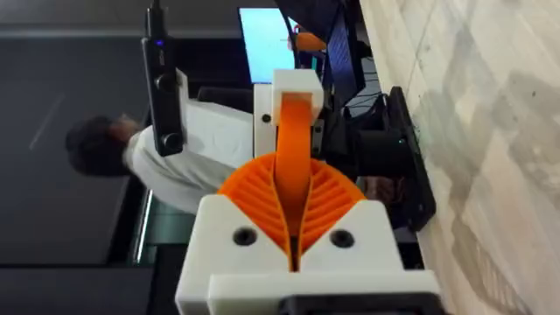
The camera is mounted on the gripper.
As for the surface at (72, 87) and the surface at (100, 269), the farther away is the surface at (72, 87).
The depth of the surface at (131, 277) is 2.10 m.
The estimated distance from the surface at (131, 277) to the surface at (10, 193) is 1.18 m.
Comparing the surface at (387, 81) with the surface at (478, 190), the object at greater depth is the surface at (387, 81).
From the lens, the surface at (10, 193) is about 2.37 m away.
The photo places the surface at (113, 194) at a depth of 2.40 m.
